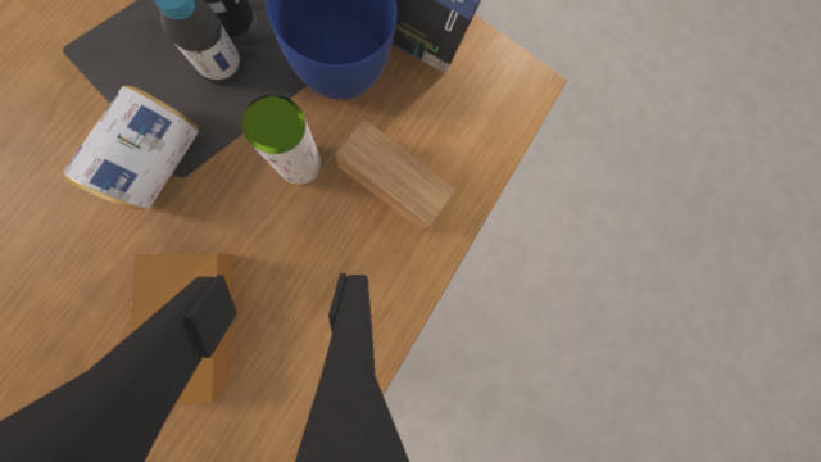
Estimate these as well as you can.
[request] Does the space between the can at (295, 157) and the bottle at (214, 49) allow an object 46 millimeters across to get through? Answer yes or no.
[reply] yes
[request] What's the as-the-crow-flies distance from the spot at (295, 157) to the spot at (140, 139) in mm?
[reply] 159 millimeters
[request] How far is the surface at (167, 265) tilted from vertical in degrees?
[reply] 90°
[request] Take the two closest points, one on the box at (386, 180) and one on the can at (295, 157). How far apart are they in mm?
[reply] 21 millimeters
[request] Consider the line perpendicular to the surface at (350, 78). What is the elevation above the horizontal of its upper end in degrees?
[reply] 2°
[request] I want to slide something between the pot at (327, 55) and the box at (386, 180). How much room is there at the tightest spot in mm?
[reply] 42 millimeters
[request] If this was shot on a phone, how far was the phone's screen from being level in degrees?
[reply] 10°
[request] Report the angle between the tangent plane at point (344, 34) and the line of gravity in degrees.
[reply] 90°
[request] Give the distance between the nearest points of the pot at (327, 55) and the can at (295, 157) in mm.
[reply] 55 millimeters
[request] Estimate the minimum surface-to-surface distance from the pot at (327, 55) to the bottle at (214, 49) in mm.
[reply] 52 millimeters
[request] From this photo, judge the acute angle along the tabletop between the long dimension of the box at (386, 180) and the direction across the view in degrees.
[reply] 36°
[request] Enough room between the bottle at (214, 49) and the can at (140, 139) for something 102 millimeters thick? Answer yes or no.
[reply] no
